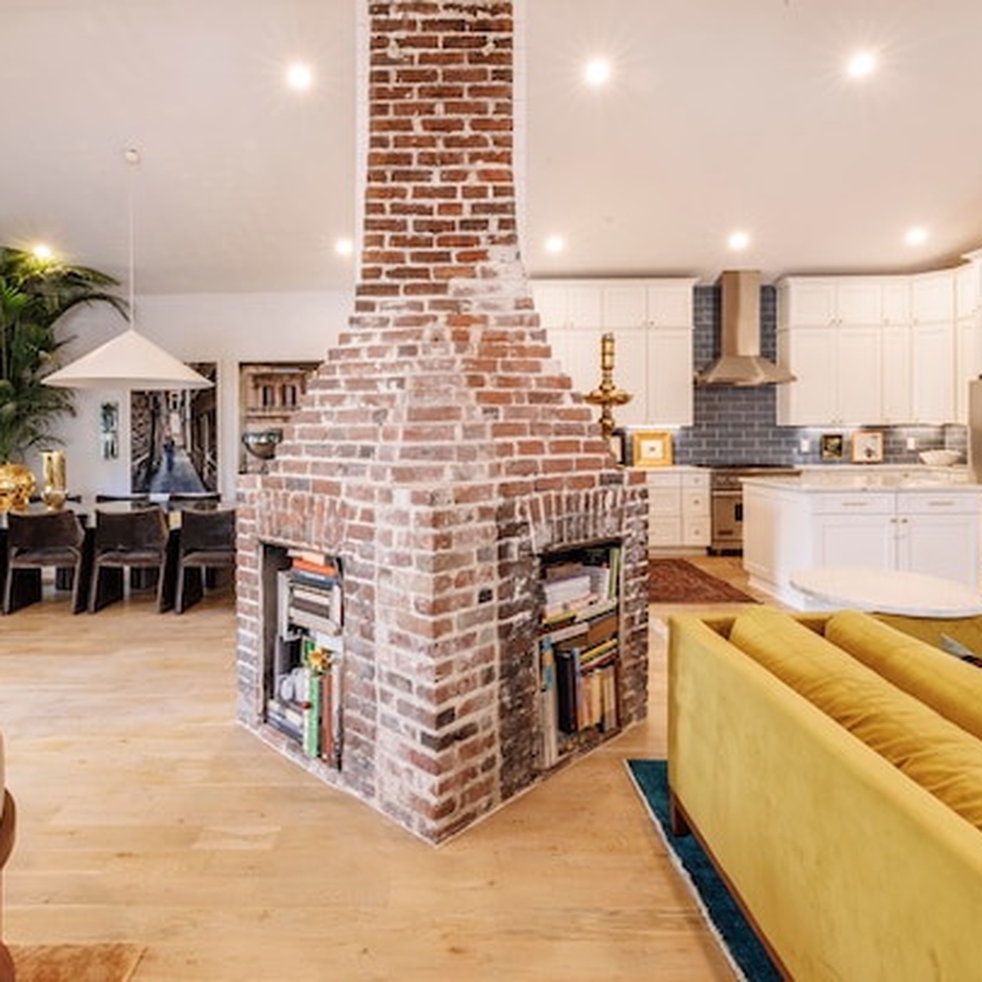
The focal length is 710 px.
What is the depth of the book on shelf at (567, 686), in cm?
265.2
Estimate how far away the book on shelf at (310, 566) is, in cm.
264.1
